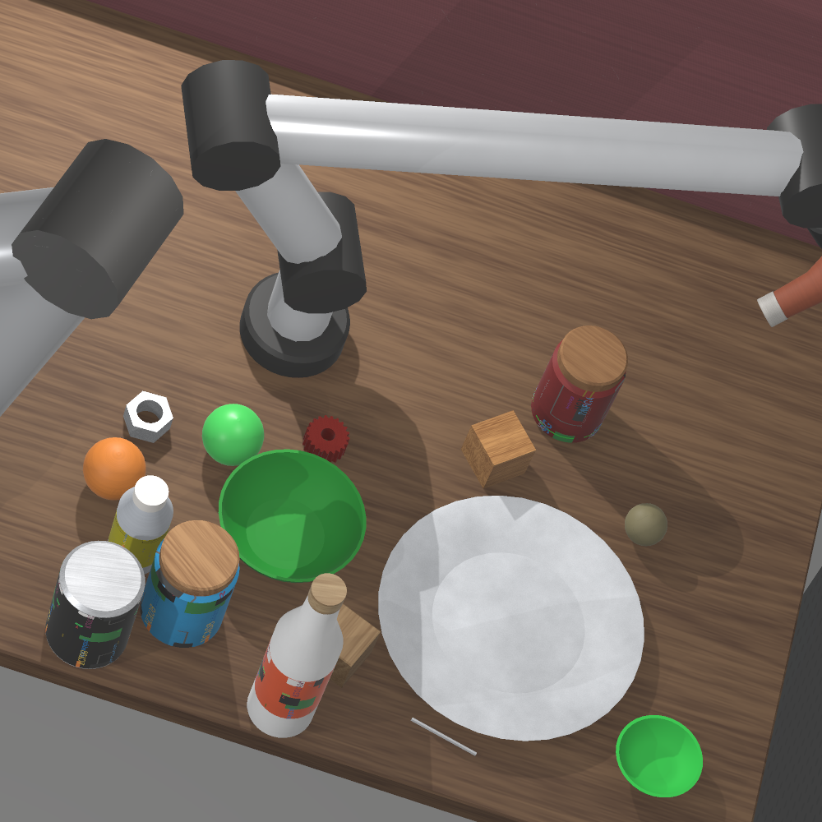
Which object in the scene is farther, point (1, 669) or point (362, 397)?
point (1, 669)

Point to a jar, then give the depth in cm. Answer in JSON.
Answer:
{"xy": [579, 384], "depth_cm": 325.4}

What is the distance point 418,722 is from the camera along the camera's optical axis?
316.0 cm

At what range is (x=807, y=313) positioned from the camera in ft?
11.401

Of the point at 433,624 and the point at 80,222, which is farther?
the point at 433,624

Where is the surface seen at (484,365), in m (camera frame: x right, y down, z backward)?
(0.070, -0.043, -3.367)

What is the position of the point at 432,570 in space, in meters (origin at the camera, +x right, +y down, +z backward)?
(0.020, 0.145, -3.235)

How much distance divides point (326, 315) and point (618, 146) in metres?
0.347

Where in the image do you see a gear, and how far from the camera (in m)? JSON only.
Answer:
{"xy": [329, 433], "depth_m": 3.280}

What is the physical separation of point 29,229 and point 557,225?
35.87 inches

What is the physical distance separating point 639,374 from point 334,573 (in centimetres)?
40.6

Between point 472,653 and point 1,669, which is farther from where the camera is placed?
point 1,669

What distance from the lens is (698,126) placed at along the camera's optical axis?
312.7cm

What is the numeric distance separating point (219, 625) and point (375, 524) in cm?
19.3

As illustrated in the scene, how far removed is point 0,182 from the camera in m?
3.356

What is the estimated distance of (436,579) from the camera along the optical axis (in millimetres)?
3233

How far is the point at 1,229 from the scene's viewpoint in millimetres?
2697

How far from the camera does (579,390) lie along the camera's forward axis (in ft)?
10.705

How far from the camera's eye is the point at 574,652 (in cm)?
322.8
